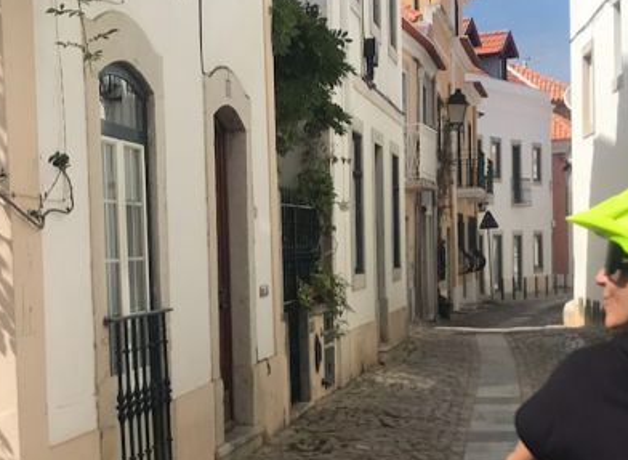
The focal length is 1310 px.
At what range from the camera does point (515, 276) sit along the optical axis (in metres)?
45.3

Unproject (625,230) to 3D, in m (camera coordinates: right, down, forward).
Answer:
(0.50, 0.00, 2.21)

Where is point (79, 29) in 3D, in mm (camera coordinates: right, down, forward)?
(-1103, -945, 6056)

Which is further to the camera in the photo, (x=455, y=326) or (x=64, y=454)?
(x=455, y=326)

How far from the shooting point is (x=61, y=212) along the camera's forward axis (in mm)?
5781

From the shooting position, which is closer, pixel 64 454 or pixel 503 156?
pixel 64 454

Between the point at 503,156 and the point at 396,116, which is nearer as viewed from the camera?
the point at 396,116

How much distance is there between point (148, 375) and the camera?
23.9 feet

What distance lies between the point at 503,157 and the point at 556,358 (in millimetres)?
26182

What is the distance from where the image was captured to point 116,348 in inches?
269

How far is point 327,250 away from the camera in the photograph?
43.4 ft

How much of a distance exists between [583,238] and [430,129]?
6.89 m

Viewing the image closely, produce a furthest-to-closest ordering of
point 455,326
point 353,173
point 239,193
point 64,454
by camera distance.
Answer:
point 455,326
point 353,173
point 239,193
point 64,454

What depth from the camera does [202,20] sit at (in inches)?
335

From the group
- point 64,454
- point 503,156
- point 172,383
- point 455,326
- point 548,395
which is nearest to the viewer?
point 548,395

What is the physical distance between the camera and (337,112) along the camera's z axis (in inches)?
498

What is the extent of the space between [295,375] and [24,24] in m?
7.24

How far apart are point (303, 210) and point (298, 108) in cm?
114

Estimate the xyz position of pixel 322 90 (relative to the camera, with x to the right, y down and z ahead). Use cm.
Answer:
(8, -130, 1218)

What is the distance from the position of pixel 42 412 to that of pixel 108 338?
104 cm

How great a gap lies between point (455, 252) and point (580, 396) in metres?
34.1

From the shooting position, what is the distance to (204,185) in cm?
854

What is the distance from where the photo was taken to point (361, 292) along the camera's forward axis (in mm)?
15970
